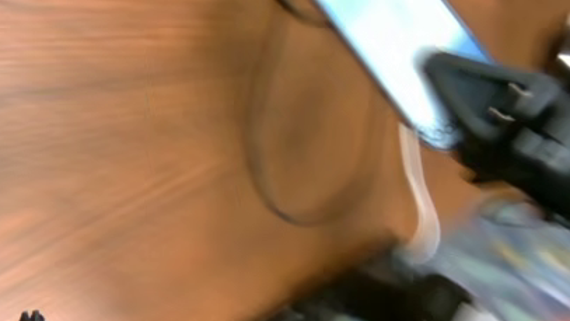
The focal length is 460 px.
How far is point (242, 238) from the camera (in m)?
0.505
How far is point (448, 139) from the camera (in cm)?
33.7
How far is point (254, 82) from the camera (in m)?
0.482
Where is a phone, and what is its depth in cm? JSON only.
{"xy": [391, 14], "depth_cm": 33.3}
